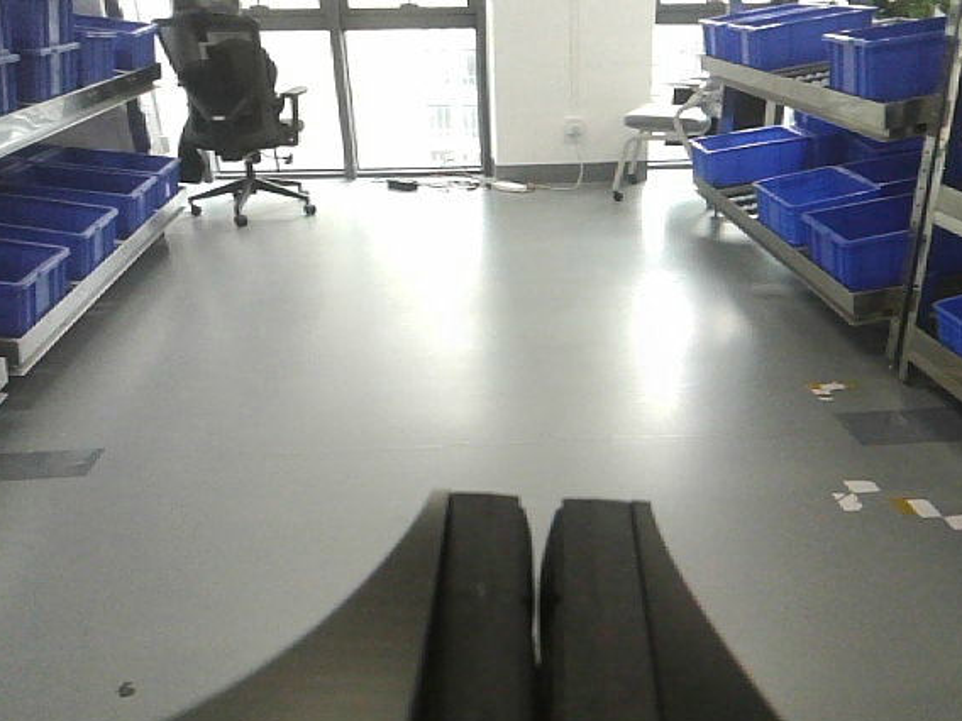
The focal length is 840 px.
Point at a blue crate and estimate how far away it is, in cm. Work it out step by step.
Location: (779, 202)
Opposite edges: (759, 217), (878, 191)
Apparent size = √((878 − 759)² + (217 − 191)²) = 122 px
Physical size ≈ 41.6 cm
Distance = focal length × physical size / apparent size = 840 × 41.6 / 122 = 286.4 cm
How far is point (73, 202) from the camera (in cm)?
291.3
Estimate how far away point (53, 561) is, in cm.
168.7
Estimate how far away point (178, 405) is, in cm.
231.5
